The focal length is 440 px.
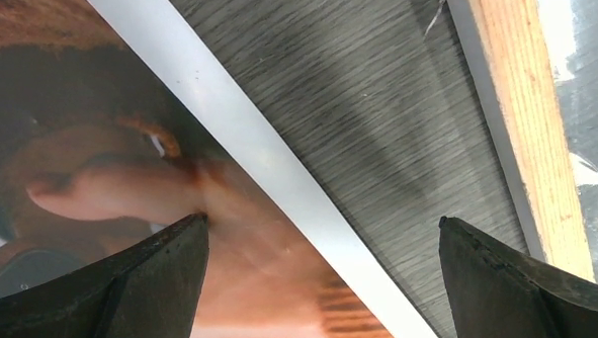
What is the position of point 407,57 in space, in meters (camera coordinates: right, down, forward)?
(0.031, -0.032, 0.125)

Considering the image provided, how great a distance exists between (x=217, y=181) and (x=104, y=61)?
4.8 cm

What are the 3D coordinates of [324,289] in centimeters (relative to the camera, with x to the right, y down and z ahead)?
(1.0, 4.8, 17.5)

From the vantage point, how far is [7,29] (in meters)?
0.115

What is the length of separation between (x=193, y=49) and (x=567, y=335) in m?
0.106

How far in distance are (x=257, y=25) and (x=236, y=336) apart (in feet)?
0.429

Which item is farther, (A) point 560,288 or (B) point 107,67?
(B) point 107,67

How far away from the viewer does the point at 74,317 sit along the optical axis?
0.073 metres

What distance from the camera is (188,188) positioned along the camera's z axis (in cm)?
14.6

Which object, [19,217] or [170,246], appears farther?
[19,217]

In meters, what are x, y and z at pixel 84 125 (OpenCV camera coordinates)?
(-0.062, -0.013, 0.132)

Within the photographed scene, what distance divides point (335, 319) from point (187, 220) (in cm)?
8.3

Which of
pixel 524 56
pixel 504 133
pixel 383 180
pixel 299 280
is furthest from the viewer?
pixel 299 280

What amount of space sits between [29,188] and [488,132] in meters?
0.148

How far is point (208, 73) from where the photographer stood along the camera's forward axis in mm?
124

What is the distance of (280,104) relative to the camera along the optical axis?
0.131 meters

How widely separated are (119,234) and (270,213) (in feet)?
0.173

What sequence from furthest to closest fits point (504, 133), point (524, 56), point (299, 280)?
point (299, 280), point (504, 133), point (524, 56)

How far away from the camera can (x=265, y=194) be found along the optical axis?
14.8 centimetres

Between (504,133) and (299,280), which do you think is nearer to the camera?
(504,133)

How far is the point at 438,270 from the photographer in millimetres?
175

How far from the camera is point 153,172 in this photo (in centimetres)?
14.2

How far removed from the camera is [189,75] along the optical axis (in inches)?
4.86
